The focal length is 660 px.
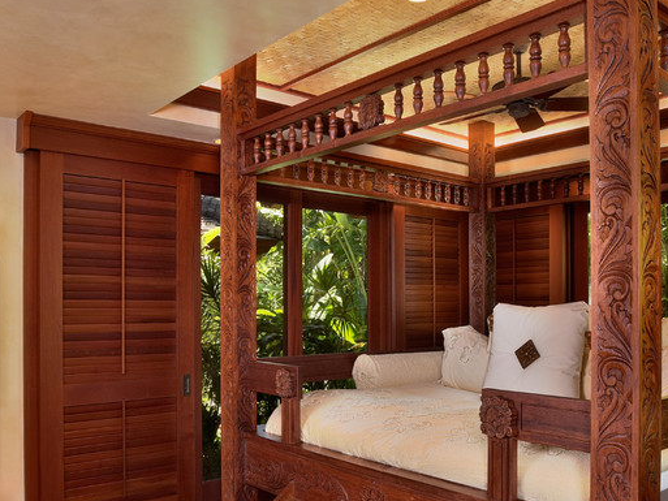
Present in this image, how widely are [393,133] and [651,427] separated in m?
1.31

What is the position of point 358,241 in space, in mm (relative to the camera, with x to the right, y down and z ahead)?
(187, -52, 4888)

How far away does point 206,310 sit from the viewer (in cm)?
444

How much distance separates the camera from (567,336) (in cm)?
267

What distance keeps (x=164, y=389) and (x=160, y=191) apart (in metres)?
1.21

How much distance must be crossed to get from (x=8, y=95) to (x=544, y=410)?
2927mm

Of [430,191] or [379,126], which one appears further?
[430,191]

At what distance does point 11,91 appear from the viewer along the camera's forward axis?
3303mm

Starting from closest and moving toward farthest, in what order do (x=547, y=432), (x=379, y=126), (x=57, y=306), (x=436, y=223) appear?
(x=547, y=432) → (x=379, y=126) → (x=57, y=306) → (x=436, y=223)

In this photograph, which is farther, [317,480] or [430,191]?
[430,191]

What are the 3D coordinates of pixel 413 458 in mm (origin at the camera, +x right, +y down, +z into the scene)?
(298, 782, 2382)

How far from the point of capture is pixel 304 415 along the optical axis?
3.09 meters

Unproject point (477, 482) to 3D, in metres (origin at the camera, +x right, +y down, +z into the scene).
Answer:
(0.48, 0.78, 2.13)

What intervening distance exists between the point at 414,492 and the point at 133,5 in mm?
1973

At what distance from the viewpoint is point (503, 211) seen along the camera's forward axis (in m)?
4.75

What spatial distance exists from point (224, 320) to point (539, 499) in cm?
181

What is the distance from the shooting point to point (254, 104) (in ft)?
10.8

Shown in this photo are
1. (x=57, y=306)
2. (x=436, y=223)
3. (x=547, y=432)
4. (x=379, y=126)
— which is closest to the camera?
(x=547, y=432)

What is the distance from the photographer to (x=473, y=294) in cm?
465

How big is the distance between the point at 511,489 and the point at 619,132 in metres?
1.09

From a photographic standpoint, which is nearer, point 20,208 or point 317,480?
point 317,480

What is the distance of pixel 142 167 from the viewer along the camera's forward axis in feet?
13.2

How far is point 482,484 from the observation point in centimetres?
213
